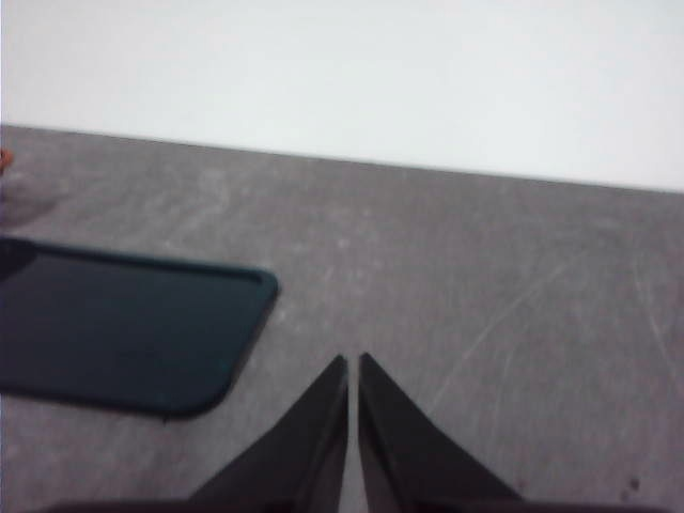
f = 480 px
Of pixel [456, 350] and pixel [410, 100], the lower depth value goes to pixel [456, 350].
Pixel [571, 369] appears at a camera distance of 33.5 cm.
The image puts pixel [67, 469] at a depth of 24.1 cm.
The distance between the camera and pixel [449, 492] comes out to 6.7 cm.
